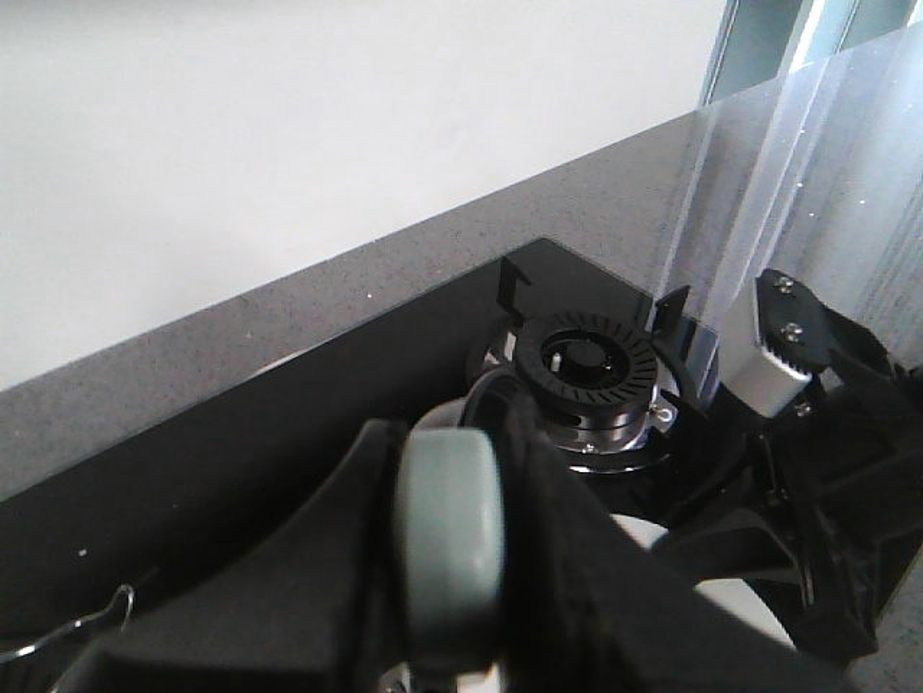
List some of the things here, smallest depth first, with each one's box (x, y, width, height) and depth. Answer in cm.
1. black gas stove: [0, 240, 923, 450]; 30.4 cm
2. white plate: [613, 515, 182, 133]; 33.5 cm

